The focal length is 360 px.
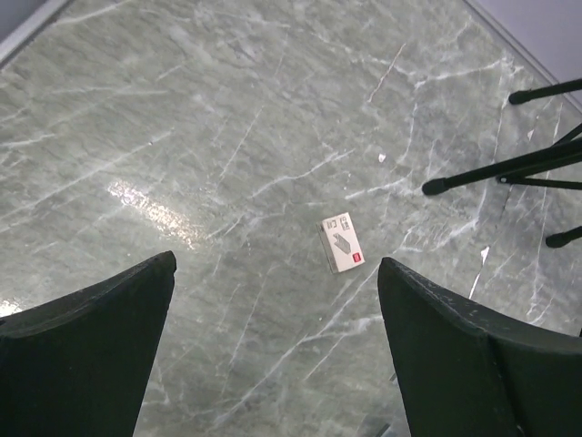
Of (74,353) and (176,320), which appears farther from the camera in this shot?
(176,320)

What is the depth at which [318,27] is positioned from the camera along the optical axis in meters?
0.399

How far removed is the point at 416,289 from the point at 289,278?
0.800ft

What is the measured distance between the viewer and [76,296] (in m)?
0.096

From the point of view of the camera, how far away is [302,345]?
0.339 meters

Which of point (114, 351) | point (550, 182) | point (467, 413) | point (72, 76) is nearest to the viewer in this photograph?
point (467, 413)

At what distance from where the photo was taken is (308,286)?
35.0 centimetres

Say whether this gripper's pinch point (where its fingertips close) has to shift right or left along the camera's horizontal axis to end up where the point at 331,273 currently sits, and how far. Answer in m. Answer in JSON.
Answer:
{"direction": "right", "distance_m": 0.048}

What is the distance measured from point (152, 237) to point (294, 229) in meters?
0.132

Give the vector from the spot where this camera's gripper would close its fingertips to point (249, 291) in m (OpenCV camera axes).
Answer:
(-0.031, 0.048, 0.180)

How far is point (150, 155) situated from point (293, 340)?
8.46 inches

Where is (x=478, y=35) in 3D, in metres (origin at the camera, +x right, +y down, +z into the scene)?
(0.261, -0.255, 0.486)

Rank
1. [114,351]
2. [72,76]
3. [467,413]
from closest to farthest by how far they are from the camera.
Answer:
[467,413] → [114,351] → [72,76]

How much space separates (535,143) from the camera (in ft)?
1.616

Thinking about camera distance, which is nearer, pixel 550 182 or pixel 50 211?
pixel 50 211

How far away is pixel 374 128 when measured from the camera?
404 mm

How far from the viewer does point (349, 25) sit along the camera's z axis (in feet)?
1.357

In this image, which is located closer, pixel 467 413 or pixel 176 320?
pixel 467 413

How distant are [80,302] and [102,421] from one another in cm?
3.3

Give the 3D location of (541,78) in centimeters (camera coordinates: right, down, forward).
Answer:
(37.1, -20.9, 51.8)

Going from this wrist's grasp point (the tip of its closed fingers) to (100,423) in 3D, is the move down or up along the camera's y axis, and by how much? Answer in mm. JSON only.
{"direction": "down", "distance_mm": 36}

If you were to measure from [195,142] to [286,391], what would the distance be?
0.807ft

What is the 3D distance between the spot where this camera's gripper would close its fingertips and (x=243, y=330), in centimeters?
19.5

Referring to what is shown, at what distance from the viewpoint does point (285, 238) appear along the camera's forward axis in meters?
0.349

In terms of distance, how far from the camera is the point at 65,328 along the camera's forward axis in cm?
7.8

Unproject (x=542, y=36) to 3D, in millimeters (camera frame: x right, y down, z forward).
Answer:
(354, -258, 494)

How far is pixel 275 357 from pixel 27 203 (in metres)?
0.246
